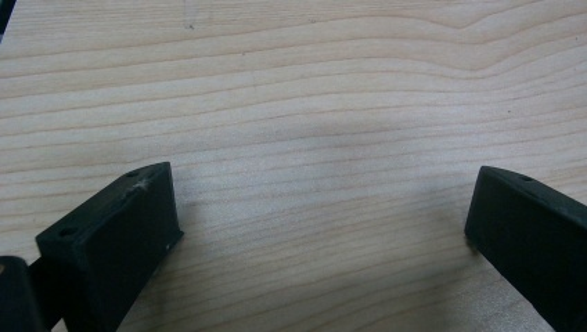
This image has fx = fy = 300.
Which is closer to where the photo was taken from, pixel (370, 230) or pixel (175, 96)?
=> pixel (370, 230)
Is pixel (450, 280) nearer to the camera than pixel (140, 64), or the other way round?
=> pixel (450, 280)
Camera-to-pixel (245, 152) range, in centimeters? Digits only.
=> 11.7
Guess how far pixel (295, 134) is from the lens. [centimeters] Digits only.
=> 12.0
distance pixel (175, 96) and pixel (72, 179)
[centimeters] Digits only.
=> 5.1
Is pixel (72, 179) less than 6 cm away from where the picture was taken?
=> No.
